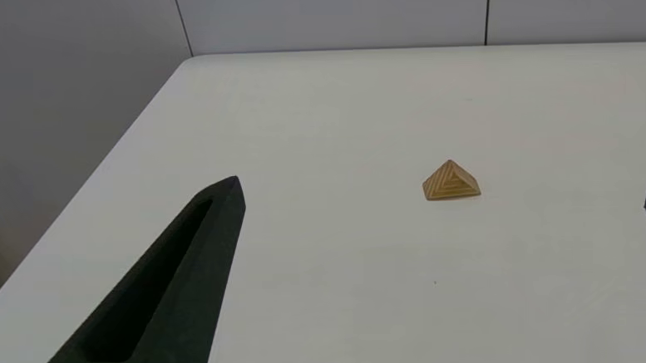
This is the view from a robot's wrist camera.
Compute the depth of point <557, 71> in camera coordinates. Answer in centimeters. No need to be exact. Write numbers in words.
Sixty-two centimetres.

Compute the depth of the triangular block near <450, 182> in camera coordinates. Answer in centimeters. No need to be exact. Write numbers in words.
Forty-five centimetres.

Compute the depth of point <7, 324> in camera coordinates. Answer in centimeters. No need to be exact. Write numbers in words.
Forty centimetres.

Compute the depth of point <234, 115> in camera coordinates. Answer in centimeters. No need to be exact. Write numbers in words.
Sixty-two centimetres.

